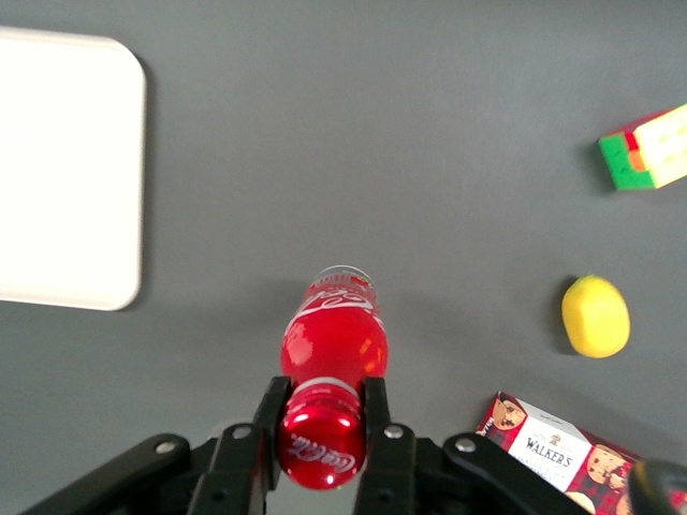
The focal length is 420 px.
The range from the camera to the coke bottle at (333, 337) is 179 millimeters.
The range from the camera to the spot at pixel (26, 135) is 413 millimeters.
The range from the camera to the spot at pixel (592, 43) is 400 millimeters.
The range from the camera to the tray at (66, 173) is 417 millimeters.
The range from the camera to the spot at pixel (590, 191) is 420 millimeters.
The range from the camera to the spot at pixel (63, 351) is 446 millimeters.
